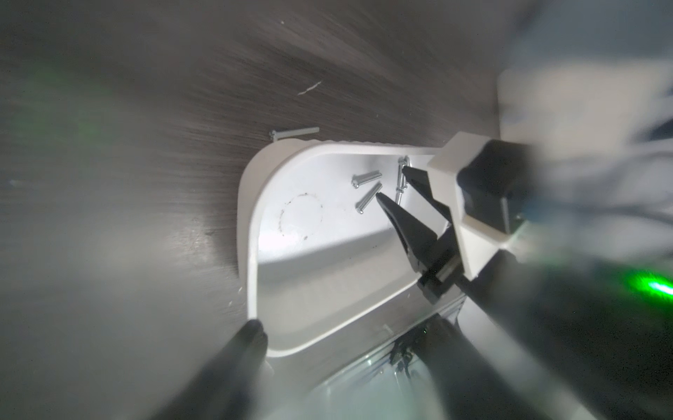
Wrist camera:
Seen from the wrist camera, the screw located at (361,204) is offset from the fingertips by 0.025 metres right.
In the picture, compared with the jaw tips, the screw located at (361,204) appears higher.
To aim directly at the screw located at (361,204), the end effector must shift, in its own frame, down.
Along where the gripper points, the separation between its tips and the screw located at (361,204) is 0.179 metres.
